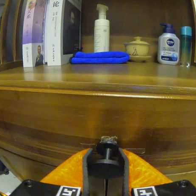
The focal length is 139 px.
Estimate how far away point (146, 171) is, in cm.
8.9
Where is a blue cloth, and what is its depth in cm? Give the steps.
Position in the image: (100, 57)
Opposite edges: (71, 57), (129, 57)
Apparent span = 129 - 71 = 58 px
Actual span ≈ 13.3 cm
Distance from the camera = focal length * actual span / apparent span = 139 * 13.3 / 58 = 31.9 cm
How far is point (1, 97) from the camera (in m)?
0.143
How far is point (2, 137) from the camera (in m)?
0.168
